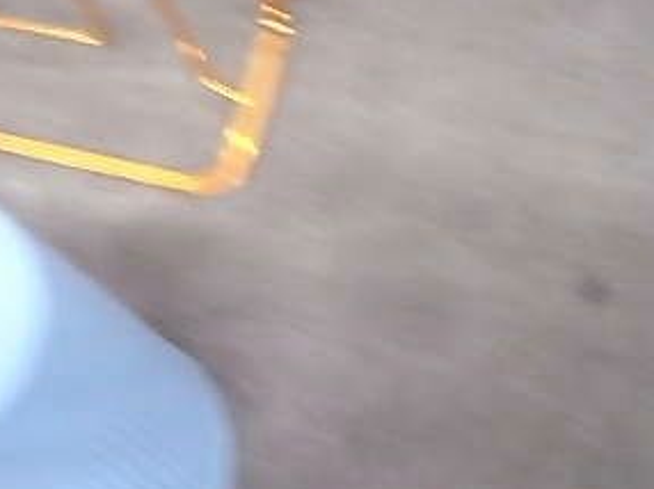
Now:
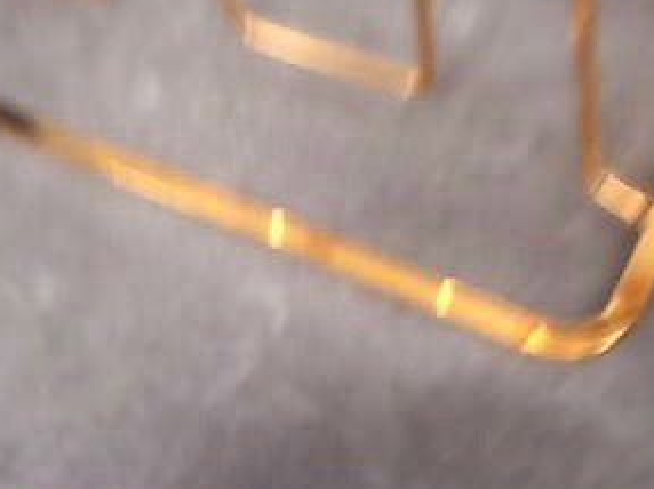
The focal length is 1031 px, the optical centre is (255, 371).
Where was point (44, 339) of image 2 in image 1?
out of view
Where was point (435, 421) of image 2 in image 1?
[132, 243]
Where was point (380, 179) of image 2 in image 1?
[83, 103]
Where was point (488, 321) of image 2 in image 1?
[157, 177]
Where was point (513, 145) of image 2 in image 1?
[162, 69]
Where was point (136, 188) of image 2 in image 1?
out of view
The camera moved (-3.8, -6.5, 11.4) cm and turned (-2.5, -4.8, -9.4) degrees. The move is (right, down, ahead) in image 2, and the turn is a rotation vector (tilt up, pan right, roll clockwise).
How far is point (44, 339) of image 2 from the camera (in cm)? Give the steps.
In image 1: out of view, so can't triangulate
Depth ≈ 22.2 cm
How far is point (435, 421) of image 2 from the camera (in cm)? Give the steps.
In image 1: (132, 243)
Lens distortion: small
With the camera's turn undone = (132, 243) rotated by (2.5, 4.8, 9.4) degrees = (244, 187)
Parallax in y = 187 - 421 = -234 px
Pixels from centre = 187 - 371 = -184 px
Depth = (focal length · move down - pixels from centre · move ahead) / parallax = (1031 · (-6.5) - (-184) · 11.4) / (-234) = (-6701.5 - (-2097.6)) / (-234) = -4603.9 / (-234) = 19.7 cm
